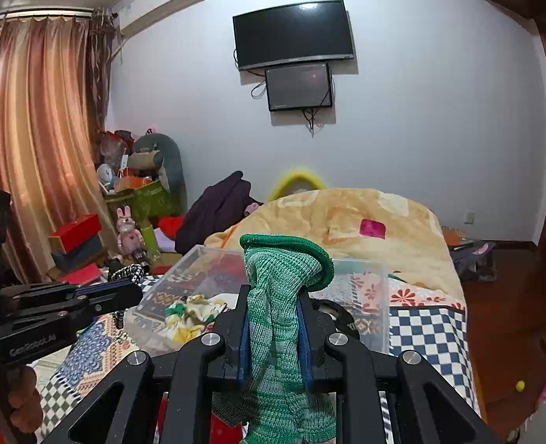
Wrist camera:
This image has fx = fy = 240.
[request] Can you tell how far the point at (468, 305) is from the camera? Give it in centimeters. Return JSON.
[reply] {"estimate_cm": 95.3}
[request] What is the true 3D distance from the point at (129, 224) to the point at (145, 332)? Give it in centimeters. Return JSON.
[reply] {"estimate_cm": 101.0}
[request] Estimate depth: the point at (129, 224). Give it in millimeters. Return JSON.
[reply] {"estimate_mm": 1024}
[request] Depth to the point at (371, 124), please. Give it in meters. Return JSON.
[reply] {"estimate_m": 1.334}
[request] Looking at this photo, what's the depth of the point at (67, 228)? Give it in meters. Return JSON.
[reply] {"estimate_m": 0.859}
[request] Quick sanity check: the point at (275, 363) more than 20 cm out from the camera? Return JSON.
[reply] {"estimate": false}
